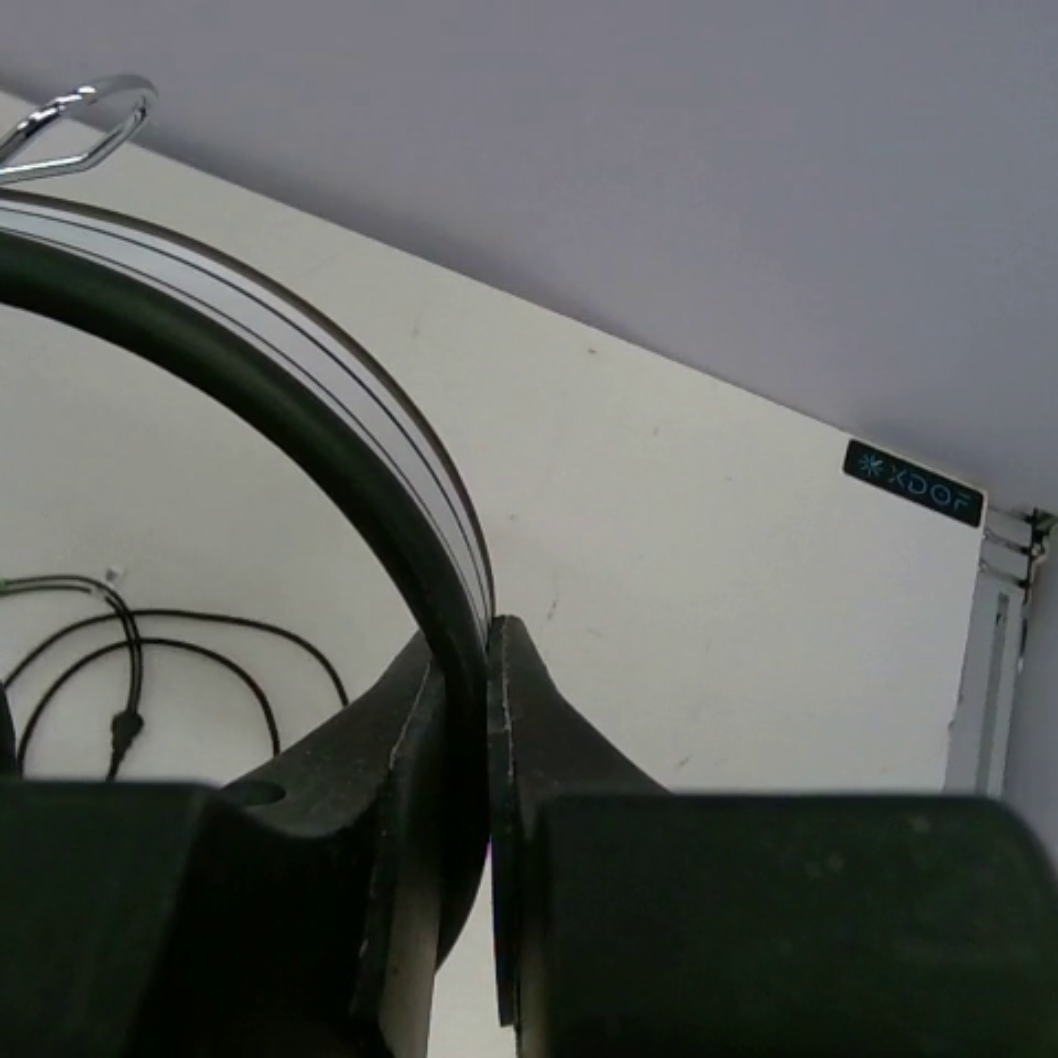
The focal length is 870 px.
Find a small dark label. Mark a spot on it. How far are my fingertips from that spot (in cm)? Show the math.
Where the fingertips would meet: at (475, 638), depth ≈ 14.9 cm
Small dark label: at (876, 468), depth ≈ 65.5 cm
Ahead = object depth - fingertip depth = 65.5 - 14.9 = 50.6 cm
Right of the fingertips ≈ 28.4 cm
Down from the fingertips ≈ -7.3 cm
Straight-line distance = √(ahead² + right² + down²) = √(50.6² + 28.4² + (-7.3)²) = 58.5 cm
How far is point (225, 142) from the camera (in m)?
0.66
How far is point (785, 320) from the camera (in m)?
0.60
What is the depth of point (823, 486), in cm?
64.1
